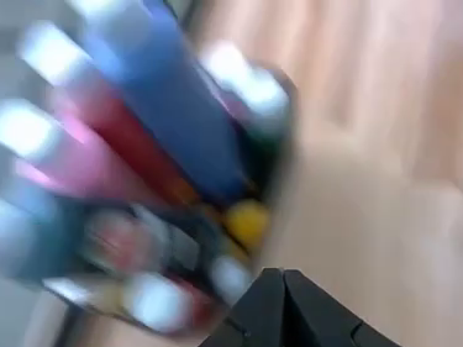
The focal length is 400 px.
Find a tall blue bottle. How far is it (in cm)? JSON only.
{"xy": [136, 45], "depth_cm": 18.9}
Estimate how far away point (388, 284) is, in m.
0.287
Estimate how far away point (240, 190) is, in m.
0.303
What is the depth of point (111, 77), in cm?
20.6
